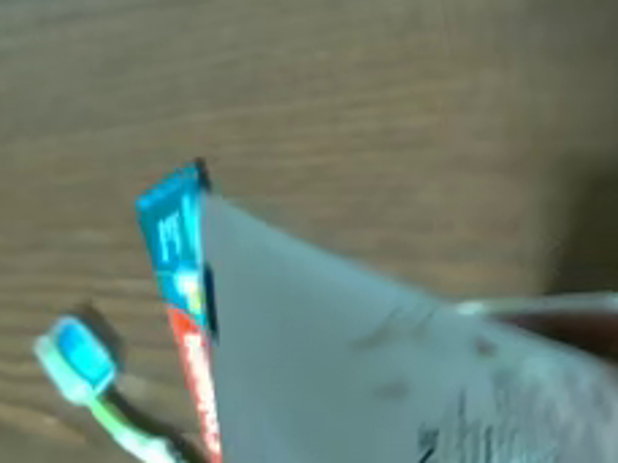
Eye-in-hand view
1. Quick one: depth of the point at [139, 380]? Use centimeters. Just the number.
36.3
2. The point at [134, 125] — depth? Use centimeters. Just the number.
38.8
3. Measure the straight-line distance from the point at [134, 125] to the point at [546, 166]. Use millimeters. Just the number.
183
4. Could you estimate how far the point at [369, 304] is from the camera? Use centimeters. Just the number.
11.5
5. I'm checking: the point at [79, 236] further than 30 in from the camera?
No
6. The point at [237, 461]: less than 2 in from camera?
No
